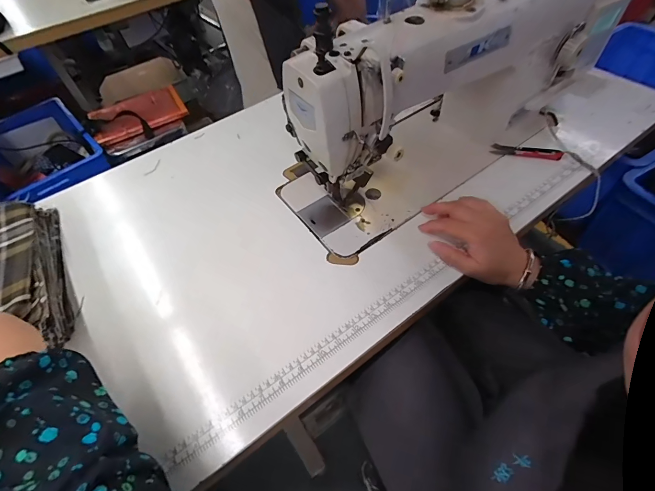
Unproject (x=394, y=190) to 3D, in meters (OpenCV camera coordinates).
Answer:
(0.105, -0.086, 0.520)

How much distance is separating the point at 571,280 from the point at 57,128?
5.274ft

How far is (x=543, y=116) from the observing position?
585mm

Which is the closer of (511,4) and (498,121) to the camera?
(511,4)

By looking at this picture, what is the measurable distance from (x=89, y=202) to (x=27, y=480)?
426 mm

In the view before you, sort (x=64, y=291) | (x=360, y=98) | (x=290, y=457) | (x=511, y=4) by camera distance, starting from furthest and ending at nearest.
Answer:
(x=290, y=457) → (x=64, y=291) → (x=511, y=4) → (x=360, y=98)

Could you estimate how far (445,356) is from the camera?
49.4 cm

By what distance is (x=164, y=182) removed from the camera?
57.5cm

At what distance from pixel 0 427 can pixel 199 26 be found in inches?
101.85

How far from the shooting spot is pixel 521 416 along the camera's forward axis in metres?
0.34

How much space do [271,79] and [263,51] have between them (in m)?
0.10

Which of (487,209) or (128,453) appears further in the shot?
(487,209)

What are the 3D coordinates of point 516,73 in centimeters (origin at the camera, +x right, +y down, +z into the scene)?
(27.1, -24.5, 47.3)

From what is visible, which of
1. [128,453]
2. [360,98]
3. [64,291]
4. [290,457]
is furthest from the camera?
[290,457]

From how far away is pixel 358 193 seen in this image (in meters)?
0.53

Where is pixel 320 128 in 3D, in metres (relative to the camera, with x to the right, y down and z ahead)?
(-0.007, -0.124, 0.353)

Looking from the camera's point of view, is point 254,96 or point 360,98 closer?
point 360,98

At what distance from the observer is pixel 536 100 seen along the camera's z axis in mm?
515

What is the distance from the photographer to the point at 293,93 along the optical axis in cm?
35.6

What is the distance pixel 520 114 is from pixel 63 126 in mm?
1517

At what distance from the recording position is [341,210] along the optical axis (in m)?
0.51

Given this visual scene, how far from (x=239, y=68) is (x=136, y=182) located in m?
0.80

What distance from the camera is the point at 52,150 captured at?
1269 millimetres
